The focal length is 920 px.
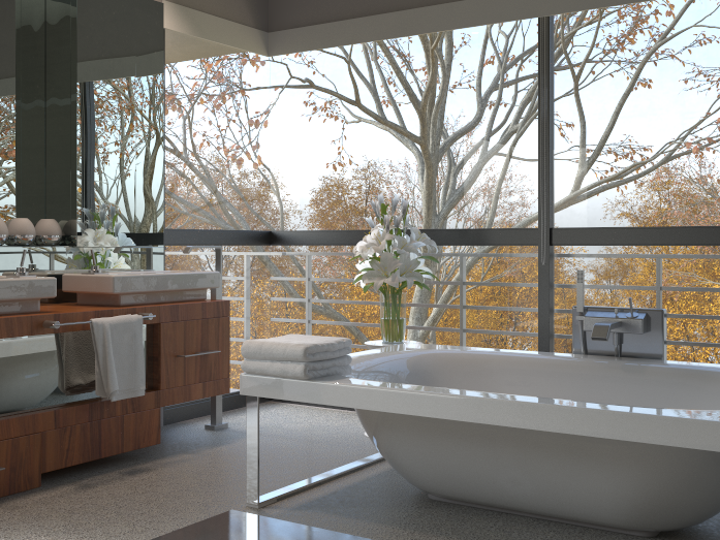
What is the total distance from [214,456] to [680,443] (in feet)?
7.59

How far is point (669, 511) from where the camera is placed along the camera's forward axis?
305cm

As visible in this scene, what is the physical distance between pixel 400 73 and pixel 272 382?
1395 cm

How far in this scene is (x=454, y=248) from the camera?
43.7m

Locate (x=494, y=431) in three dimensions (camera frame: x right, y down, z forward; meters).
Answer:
(0.46, 0.55, 3.18)

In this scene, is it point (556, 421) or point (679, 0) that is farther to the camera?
point (679, 0)

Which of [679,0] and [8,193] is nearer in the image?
[8,193]

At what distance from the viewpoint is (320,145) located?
810 cm

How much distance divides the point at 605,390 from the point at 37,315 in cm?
237

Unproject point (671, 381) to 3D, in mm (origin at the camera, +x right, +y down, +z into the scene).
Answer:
(1252, 447, 3762)

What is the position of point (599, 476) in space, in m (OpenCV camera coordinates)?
(0.78, 0.67, 3.05)

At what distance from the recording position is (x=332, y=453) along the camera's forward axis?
438 centimetres

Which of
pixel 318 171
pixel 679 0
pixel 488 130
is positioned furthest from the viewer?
pixel 488 130

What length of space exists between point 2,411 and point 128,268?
1.28 meters

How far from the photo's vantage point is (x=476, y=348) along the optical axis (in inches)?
172

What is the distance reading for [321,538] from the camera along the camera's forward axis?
312 cm

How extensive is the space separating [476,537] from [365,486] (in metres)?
0.74

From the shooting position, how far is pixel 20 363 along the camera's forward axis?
3673 mm

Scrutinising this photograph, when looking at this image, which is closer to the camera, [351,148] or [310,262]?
[351,148]

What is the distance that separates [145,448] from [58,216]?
4.02 ft

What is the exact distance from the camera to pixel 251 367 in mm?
3437

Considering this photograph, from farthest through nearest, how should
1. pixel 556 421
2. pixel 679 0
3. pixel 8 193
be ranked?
pixel 679 0
pixel 8 193
pixel 556 421

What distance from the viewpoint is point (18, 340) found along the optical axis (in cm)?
366
